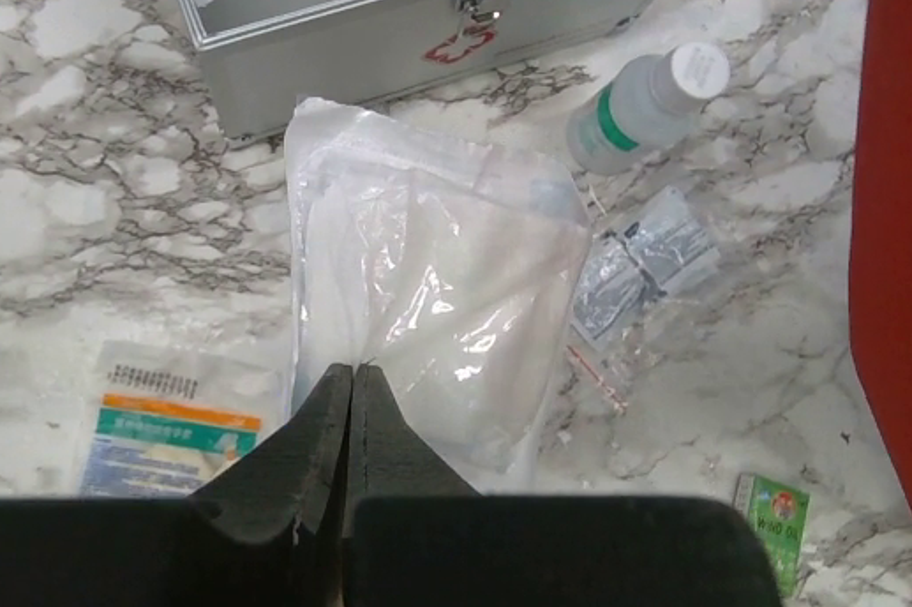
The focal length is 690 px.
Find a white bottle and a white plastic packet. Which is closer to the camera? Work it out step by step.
White bottle: at (642, 112), depth ≈ 33.3 cm
White plastic packet: at (440, 247), depth ≈ 16.6 cm
Comparison: 16.6 < 33.3
Closer to the camera: white plastic packet
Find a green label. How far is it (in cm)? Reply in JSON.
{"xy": [612, 133], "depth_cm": 35.5}
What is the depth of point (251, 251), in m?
0.374
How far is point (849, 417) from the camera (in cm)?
40.4
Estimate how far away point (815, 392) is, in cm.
40.4
